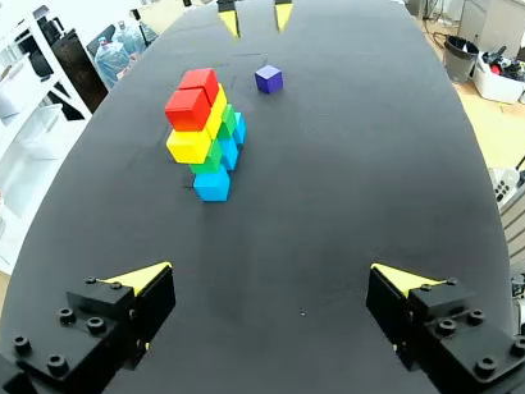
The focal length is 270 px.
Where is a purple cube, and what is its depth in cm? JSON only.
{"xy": [266, 77], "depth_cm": 38.6}
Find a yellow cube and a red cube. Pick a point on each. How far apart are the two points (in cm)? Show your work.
Yellow cube: at (187, 147), depth ≈ 24.4 cm
Red cube: at (187, 106), depth ≈ 22.8 cm
Offset in the image plane ≈ 3.6 cm
Depth offset = 24.4 − 22.8 = 1.6 cm
Distance = √(offset in the image plane² + depth offset²) = √(3.6² + 1.6²) = 3.9 cm
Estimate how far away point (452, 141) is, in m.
0.308
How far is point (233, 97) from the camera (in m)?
0.415
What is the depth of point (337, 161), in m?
0.315
